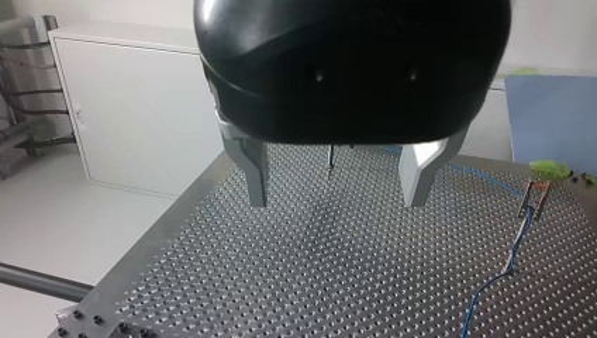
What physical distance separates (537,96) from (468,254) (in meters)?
0.775

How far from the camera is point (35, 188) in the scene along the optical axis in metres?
2.044

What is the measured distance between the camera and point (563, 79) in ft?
4.292

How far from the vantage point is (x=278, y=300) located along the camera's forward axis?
613mm

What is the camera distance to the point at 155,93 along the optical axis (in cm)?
170.5

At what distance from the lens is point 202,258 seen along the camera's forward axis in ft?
2.231

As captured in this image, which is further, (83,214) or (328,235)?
(83,214)

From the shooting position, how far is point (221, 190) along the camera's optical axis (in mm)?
849

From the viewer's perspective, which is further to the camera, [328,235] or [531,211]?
[328,235]

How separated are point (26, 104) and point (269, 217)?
6.614 ft

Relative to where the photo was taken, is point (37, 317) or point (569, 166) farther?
point (37, 317)

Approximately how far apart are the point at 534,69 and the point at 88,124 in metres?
1.779

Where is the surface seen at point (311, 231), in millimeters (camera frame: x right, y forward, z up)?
(15, 752, -87)

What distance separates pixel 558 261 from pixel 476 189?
0.225 meters

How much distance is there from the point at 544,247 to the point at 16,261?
1.772m

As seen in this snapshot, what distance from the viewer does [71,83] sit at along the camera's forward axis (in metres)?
1.803

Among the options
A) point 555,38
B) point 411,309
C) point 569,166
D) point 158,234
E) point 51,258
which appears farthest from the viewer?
point 51,258

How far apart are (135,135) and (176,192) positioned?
11.94 inches

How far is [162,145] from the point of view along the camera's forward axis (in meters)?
1.836

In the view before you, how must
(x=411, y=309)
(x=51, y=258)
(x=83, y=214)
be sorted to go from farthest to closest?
(x=83, y=214)
(x=51, y=258)
(x=411, y=309)

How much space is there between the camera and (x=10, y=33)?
191.7 centimetres

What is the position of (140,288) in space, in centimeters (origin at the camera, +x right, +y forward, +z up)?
(-23.6, 62.2, -15.3)

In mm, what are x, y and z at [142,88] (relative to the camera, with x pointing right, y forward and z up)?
(-638, 1706, 375)
